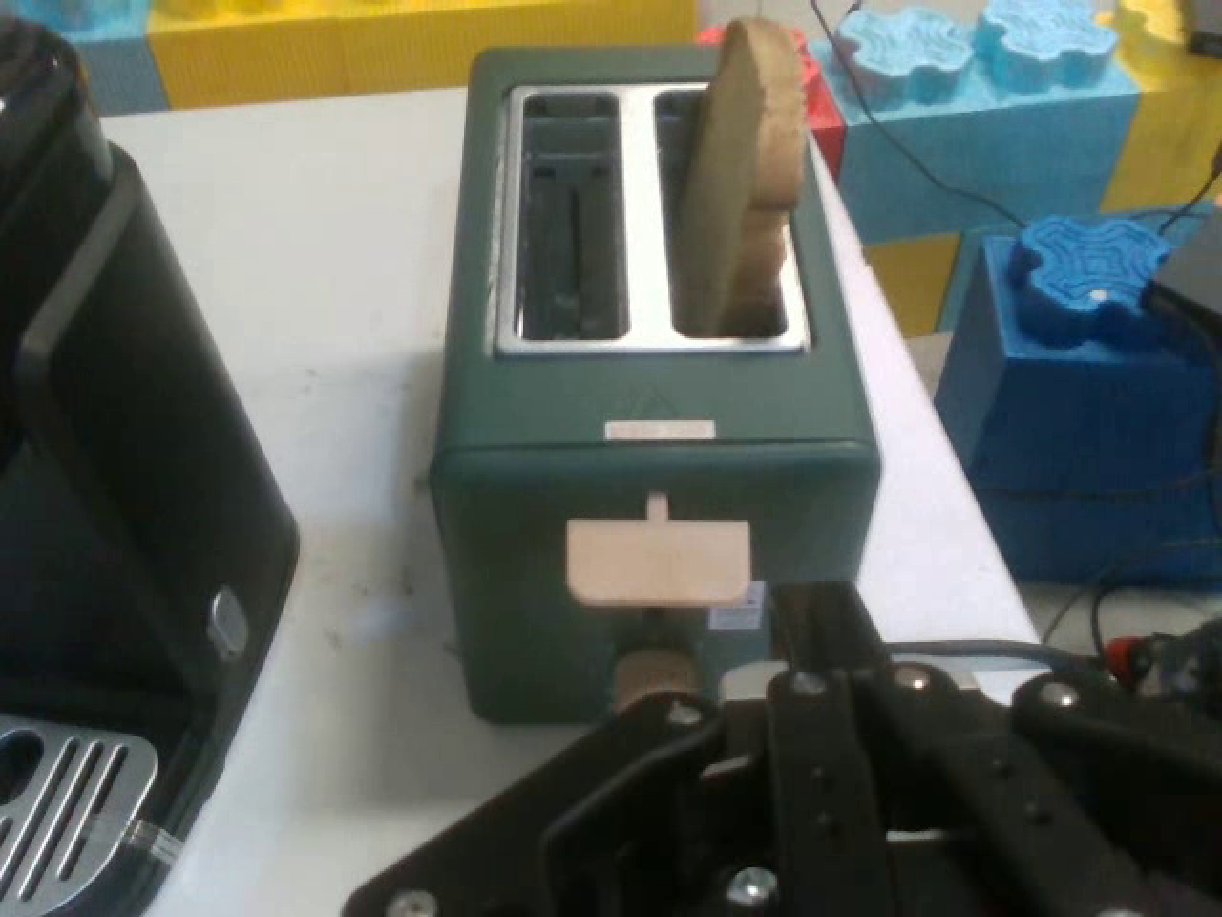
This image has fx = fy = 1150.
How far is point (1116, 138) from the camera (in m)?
1.188
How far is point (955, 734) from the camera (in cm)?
12.6
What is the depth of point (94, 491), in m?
0.331
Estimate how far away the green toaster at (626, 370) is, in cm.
34.2
